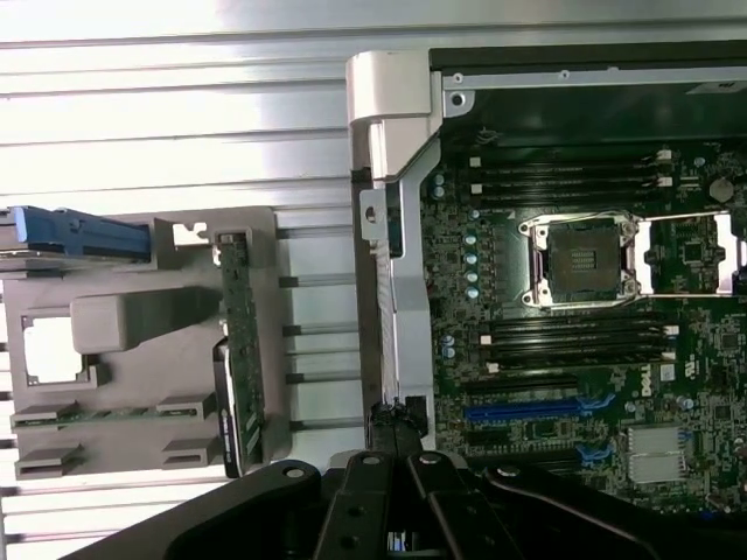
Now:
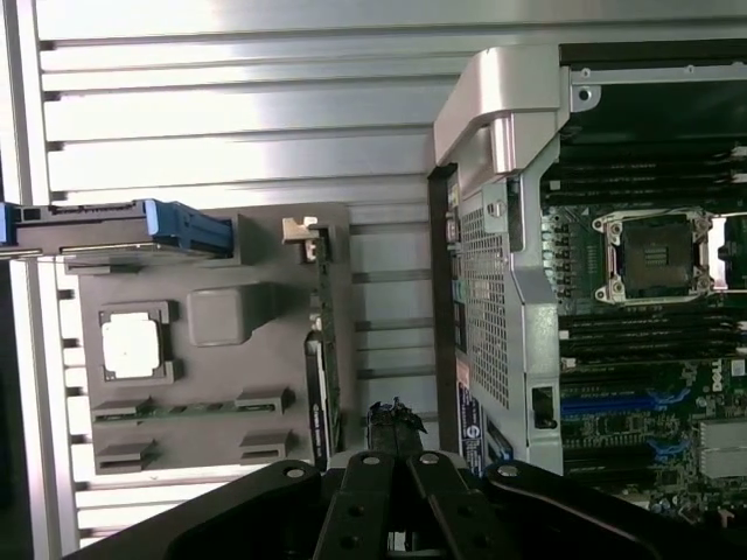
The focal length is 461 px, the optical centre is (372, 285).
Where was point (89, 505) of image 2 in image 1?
[16, 511]
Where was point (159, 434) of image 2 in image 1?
[86, 439]
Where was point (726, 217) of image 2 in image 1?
[651, 221]
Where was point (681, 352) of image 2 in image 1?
[607, 357]
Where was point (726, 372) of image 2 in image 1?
[655, 377]
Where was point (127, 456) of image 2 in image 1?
[48, 461]
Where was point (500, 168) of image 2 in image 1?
[376, 174]
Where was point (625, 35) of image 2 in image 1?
[554, 37]
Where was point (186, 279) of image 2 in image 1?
[110, 283]
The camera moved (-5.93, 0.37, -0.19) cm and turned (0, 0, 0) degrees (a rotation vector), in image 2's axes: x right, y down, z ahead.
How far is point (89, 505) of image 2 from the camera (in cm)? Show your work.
Match in image 1: (16, 511)
Lens distortion: small
With the camera's turn undone = (16, 511) rotated by (0, 0, 0) degrees = (16, 511)
Parallax in x = 16 - 89 = -73 px
Pixels from centre = 16 - 372 = -356 px
Depth = (focal length * move right - pixels from centre * move ahead) / parallax = (461 * (-5.93) - (-356) * (-0.19)) / (-73) = (-2733.73 - 67.64) / (-73) = -2801.37 / (-73) = 38.4 cm
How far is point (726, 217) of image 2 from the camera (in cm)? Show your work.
Match in image 1: (651, 221)
Lens distortion: small
With the camera's turn undone = (651, 221) rotated by (0, 0, 0) degrees = (651, 221)
Parallax in x = 651 - 726 = -75 px
Pixels from centre = 651 - 372 = 279 px
Depth = (focal length * move right - pixels from centre * move ahead) / parallax = (461 * (-5.93) - 279 * (-0.19)) / (-75) = (-2733.73 - (-53.01)) / (-75) = -2680.72 / (-75) = 35.7 cm
